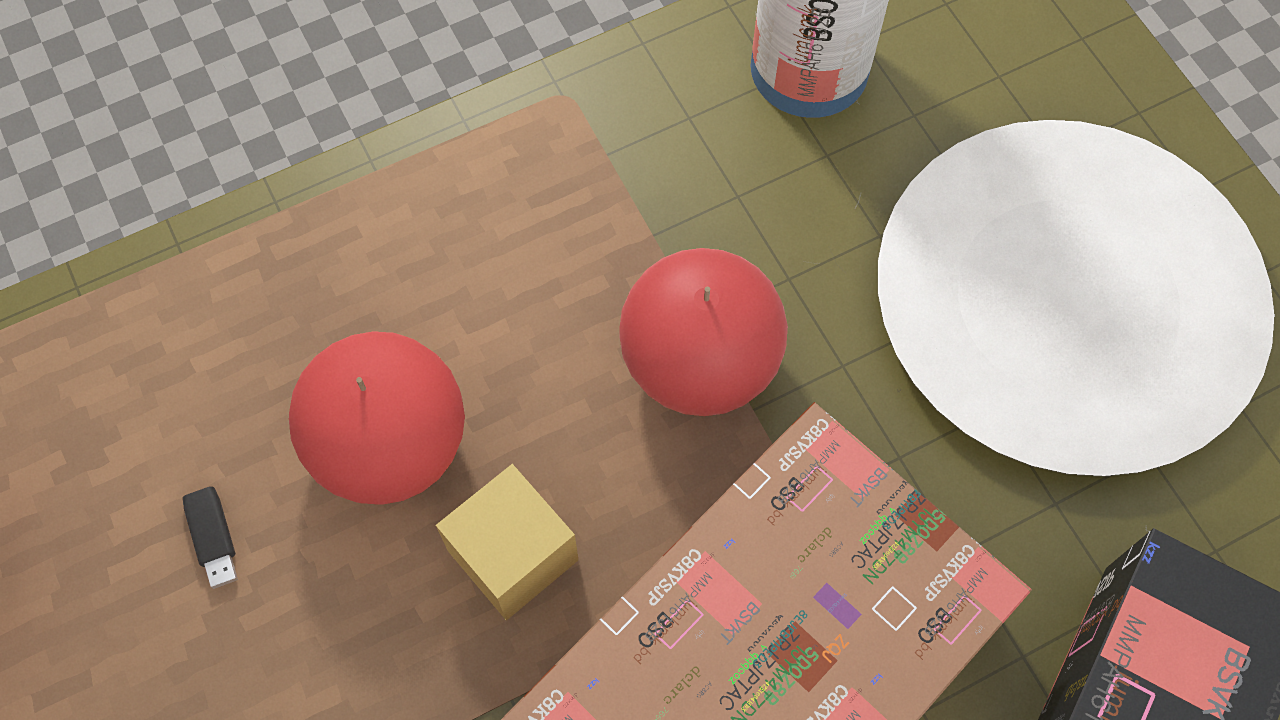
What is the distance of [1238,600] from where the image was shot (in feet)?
1.936

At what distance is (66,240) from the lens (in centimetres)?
179.8

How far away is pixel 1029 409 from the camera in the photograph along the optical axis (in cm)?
68.7

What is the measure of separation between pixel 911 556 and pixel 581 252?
235 mm

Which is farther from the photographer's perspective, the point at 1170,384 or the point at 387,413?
the point at 1170,384

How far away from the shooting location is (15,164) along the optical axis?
184.2 cm

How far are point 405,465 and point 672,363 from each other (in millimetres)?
127

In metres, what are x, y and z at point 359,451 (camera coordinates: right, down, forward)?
(-0.122, 0.040, 0.618)

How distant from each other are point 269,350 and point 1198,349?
1.511 feet

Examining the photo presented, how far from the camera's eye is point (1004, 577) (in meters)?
0.607

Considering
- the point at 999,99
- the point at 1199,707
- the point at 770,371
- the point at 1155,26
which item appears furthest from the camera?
the point at 1155,26

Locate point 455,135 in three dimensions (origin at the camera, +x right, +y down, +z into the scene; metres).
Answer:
(-0.099, -0.120, 0.758)

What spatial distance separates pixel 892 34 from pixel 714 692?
15.27 inches

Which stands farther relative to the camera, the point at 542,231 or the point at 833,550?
the point at 542,231

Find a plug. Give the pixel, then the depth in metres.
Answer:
(210, 535), 0.662 metres

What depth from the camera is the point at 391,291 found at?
0.720 metres

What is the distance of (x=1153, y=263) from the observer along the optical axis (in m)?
0.723

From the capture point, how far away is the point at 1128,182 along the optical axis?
734mm
